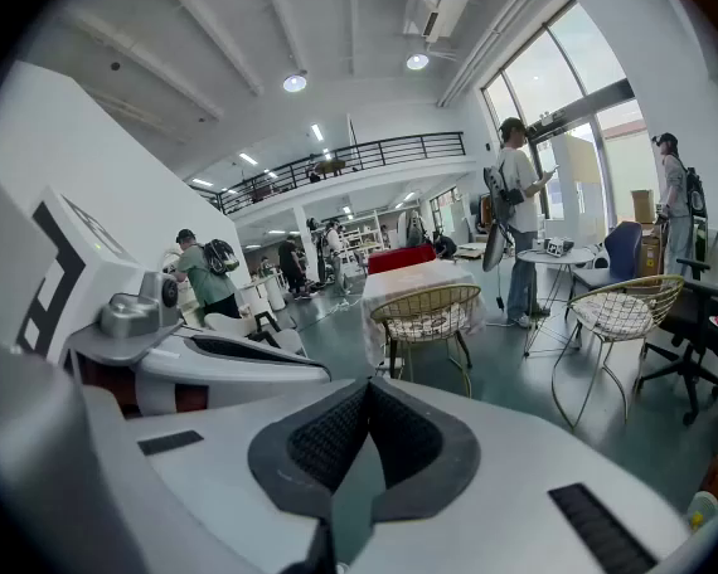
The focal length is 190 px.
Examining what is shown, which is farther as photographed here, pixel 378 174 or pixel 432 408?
pixel 378 174

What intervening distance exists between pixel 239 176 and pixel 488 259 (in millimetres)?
6379

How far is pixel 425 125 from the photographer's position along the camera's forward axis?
4193mm

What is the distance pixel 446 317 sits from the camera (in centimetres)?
92.2

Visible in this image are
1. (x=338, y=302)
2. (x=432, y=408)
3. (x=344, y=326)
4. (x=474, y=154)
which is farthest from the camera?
(x=474, y=154)

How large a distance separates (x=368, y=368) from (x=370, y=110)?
233.37 inches

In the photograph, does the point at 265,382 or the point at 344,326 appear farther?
the point at 344,326

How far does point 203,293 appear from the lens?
1.681 meters

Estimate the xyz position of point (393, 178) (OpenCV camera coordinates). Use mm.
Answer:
(900, -2896, 4555)

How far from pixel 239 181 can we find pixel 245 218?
1.240 m

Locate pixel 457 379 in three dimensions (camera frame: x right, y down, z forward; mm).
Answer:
(632, 603, 1068)

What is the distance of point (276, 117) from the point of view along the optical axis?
3490 mm

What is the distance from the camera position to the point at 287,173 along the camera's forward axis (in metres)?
4.730

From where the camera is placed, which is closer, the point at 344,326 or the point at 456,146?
the point at 344,326

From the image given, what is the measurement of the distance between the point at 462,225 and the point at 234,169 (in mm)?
6800

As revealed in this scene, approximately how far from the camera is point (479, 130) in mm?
3483

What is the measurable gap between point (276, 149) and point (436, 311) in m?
5.783

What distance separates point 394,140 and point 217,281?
5373mm

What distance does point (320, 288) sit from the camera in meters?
4.546

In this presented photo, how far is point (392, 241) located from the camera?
7.624ft

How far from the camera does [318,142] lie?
448.5 centimetres

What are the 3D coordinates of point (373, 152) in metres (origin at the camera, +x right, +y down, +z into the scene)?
(0.367, -3.689, 4.543)

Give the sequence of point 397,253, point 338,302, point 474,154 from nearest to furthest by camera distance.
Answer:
point 397,253 → point 338,302 → point 474,154
